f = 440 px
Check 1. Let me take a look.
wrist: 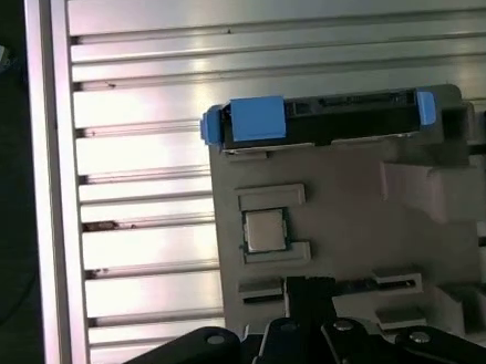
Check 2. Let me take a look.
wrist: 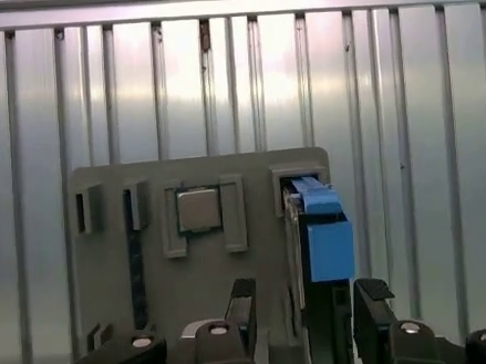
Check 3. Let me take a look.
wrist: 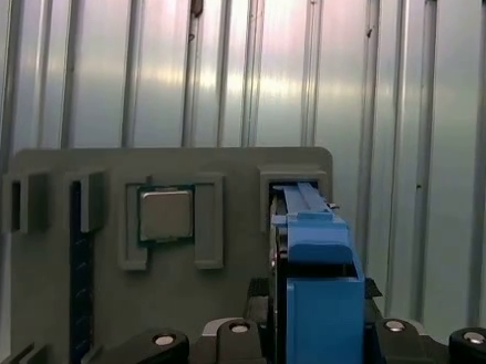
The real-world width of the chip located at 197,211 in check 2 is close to 3 cm.
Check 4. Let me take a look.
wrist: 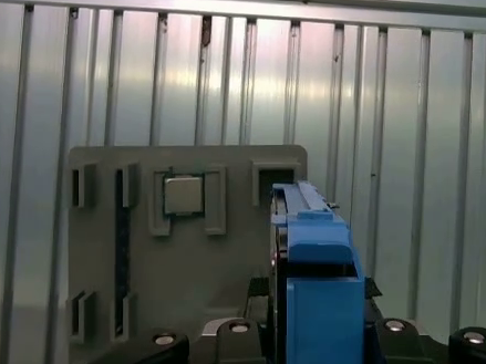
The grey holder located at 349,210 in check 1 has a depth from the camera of 37 cm.
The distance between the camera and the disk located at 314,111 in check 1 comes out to 22 cm.
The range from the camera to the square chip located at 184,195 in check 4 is 37 cm.
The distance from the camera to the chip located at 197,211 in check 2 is 34 cm.
